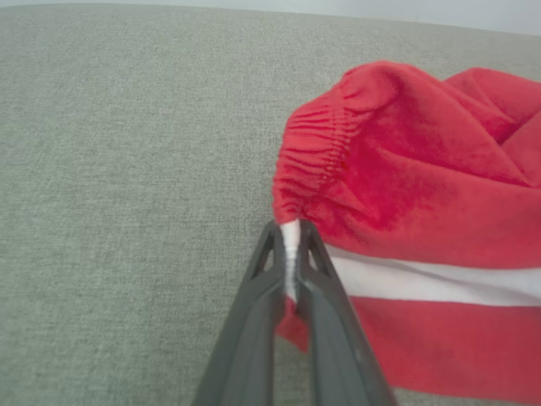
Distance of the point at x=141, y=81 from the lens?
approximately 199 mm

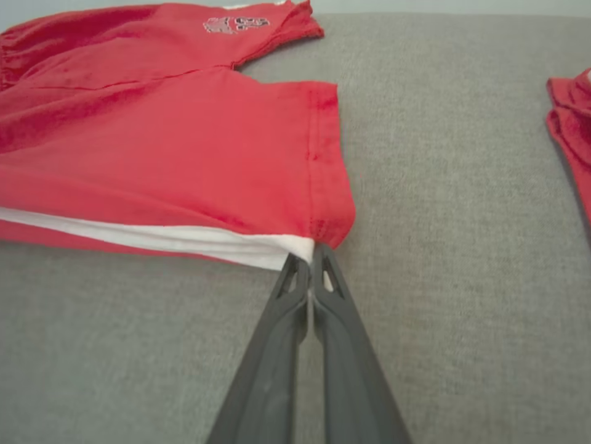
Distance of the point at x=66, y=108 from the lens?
approximately 242 mm

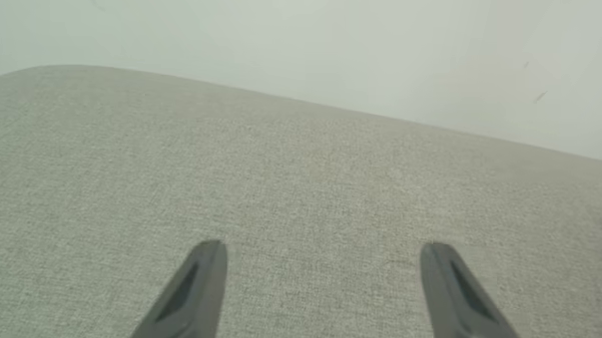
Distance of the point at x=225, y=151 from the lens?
approximately 344 mm

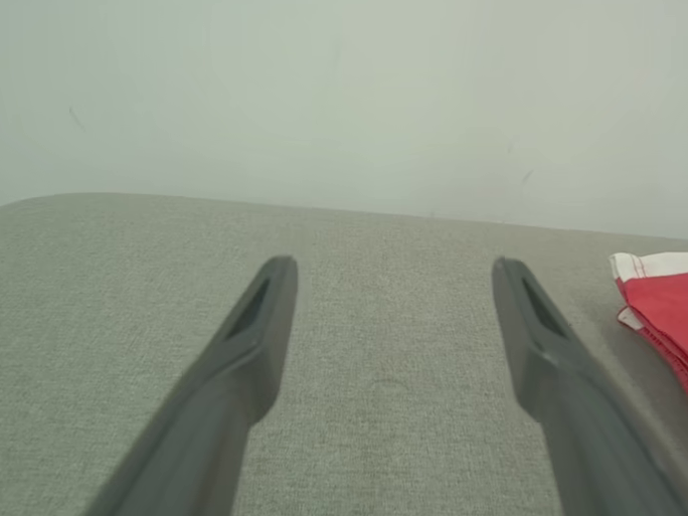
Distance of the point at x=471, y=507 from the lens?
approximately 211 mm

